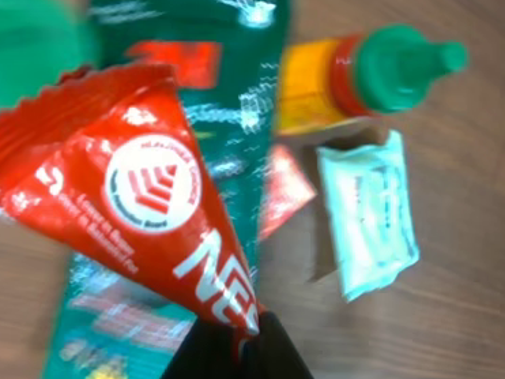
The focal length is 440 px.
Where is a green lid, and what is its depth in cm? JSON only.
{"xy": [403, 62], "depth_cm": 20.4}
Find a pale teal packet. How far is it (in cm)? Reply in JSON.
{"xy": [364, 172], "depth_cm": 35.6}
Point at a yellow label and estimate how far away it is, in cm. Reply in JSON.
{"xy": [309, 112], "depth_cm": 25.9}
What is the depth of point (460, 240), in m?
0.438
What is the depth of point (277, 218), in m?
0.332
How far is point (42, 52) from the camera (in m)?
0.277
